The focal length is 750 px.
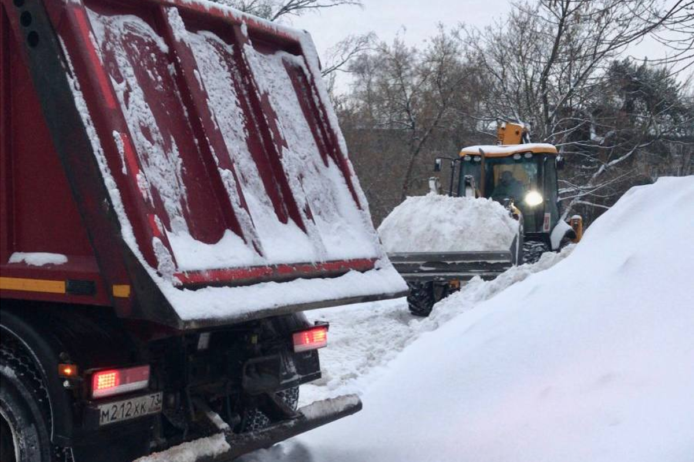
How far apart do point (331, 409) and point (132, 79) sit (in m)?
2.32

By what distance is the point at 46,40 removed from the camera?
11.1 ft

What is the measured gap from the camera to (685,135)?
92.0 feet

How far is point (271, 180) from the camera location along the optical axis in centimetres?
425

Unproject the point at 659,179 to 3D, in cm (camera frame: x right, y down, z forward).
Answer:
(294, -48, 702)

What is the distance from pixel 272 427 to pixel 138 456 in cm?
82

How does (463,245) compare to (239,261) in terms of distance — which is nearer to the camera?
(239,261)

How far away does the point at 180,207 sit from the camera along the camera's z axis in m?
3.62

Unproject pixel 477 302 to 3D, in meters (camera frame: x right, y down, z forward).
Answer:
(1.54, 0.84, 8.77)

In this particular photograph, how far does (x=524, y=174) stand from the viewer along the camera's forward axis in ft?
47.6

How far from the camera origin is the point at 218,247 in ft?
12.2

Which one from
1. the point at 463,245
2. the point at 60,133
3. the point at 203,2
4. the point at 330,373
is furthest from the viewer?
the point at 463,245

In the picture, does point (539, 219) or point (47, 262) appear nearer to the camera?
point (47, 262)

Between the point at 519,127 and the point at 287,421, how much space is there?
512 inches

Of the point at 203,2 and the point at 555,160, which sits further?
the point at 555,160

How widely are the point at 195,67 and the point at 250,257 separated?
1.05 m

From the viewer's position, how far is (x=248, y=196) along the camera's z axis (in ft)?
13.2

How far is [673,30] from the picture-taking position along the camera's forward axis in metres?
8.52

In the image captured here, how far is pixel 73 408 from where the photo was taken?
3.46 m

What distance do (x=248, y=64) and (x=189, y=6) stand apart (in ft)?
1.52

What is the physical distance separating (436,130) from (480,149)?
17.6m

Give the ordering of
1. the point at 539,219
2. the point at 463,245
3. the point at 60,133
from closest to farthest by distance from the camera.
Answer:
the point at 60,133 < the point at 463,245 < the point at 539,219

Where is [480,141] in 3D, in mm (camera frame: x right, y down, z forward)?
(5454, -3656, 30484)
